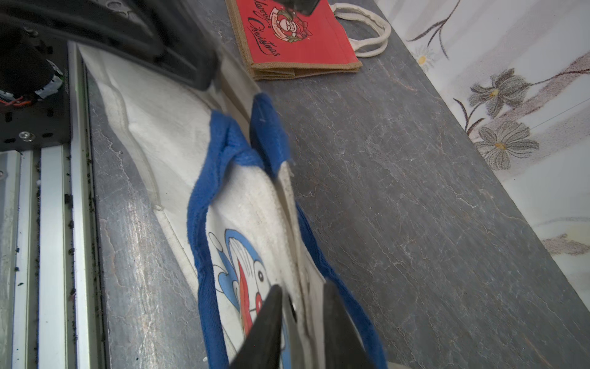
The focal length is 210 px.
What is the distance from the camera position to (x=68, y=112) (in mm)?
297

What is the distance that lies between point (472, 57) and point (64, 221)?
2.564ft

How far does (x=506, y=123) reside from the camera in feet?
1.477

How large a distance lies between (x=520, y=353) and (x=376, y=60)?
0.595m

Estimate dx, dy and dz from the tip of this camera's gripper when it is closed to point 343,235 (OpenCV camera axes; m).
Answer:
(0.068, 0.032, 0.233)

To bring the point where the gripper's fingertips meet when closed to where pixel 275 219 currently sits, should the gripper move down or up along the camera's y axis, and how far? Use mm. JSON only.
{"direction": "up", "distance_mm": 33}

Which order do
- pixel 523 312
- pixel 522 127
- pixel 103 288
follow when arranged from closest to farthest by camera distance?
pixel 103 288, pixel 523 312, pixel 522 127

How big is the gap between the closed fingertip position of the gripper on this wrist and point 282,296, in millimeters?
9

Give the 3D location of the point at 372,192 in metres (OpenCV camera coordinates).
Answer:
(0.131, 0.022, 0.372)

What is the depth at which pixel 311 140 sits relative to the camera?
1.257 feet

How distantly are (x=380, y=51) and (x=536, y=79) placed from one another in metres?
0.308

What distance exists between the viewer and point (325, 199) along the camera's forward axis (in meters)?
0.345

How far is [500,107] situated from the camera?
45.3cm

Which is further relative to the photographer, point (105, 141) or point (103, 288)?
point (105, 141)

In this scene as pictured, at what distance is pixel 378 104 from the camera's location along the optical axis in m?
0.465

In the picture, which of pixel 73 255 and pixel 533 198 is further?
pixel 533 198

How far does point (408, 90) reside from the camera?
0.512 metres

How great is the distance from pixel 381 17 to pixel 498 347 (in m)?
0.760

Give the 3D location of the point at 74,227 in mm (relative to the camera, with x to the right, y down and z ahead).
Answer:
(-274, 55, 251)

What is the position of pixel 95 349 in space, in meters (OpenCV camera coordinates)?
(-0.212, 0.164, 0.214)

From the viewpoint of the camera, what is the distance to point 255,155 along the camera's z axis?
100 mm

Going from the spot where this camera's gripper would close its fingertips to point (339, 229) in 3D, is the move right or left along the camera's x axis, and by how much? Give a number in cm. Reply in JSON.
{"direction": "right", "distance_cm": 6.2}

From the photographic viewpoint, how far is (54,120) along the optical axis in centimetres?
28.2

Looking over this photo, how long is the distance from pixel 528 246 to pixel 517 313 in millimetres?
140

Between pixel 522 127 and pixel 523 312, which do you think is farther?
pixel 522 127

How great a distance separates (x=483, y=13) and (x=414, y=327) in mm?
595

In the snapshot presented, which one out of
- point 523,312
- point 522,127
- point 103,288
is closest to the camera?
point 103,288
